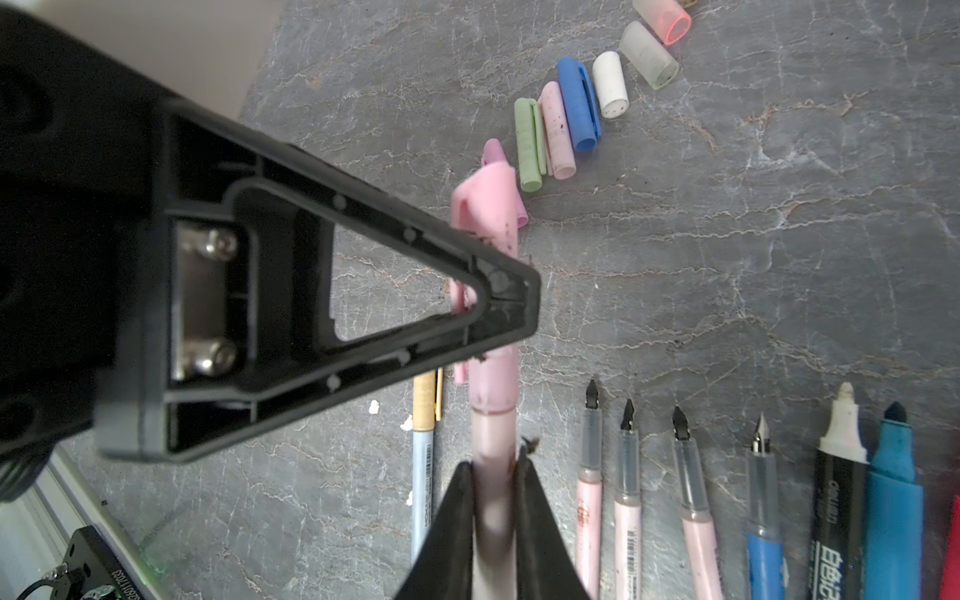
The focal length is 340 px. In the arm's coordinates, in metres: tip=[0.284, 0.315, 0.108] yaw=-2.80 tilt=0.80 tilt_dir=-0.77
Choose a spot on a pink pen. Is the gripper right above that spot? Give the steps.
Pink pen: pixel (493, 437)
Going straight down, the gripper lands at: (564, 436)
Gap right in the image: about 0.007 m (as if seen from straight overhead; perspective puts the point's pixel left of the landing spot)
Gap up in the image: about 0.013 m
Image right, in the arm's axes = (cos(yaw), sin(yaw)) = (cos(-2.80), sin(-2.80)) = (-0.942, -0.335)
Image up, in the arm's axes = (-sin(yaw), cos(yaw)) = (0.335, -0.942)
Move = gap right * image right + gap up * image up = 0.007 * (-0.942, -0.335) + 0.013 * (0.335, -0.942) = (-0.002, -0.015) m
Target = tip + move = (0.284, 0.315) + (-0.002, -0.015) = (0.282, 0.300) m
Length of the move = sqrt((-0.002)^2 + (-0.015)^2) = 0.015 m
Lined up (within 0.02 m)? 0.015 < 0.02, so yes
